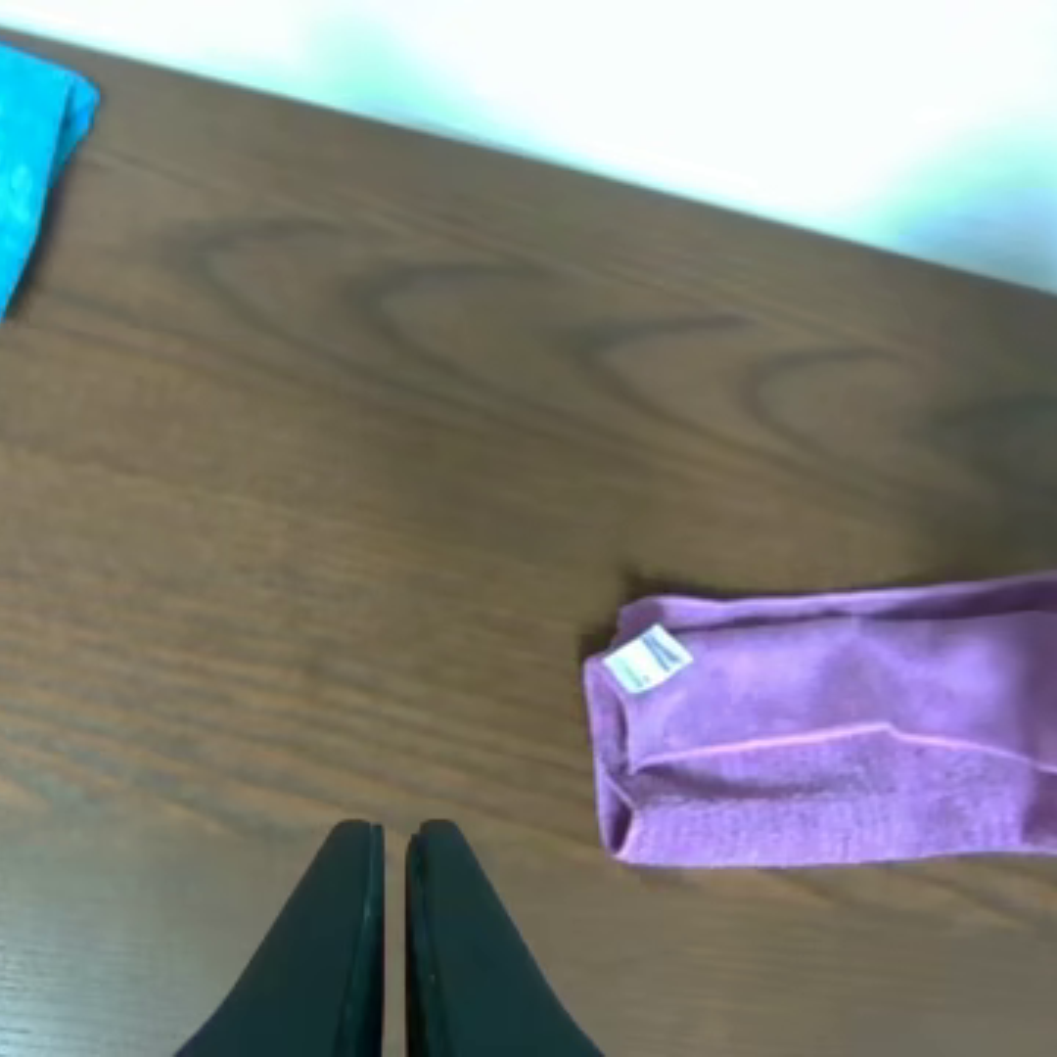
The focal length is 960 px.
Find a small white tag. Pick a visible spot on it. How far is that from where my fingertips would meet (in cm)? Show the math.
Where the fingertips would meet: pixel (379, 867), depth ≈ 9.5 cm
Small white tag: pixel (647, 662), depth ≈ 42.6 cm
Ahead = object depth − fingertip depth = 42.6 − 9.5 = 33.1 cm
Right of the fingertips ≈ 11.6 cm
Down from the fingertips ≈ 2.5 cm
Total distance = √(ahead² + right² + down²) = √(33.1² + 11.6² + 2.5²) = 35.2 cm
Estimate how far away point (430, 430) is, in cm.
45.1
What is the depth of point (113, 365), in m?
0.43
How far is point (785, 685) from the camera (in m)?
0.44
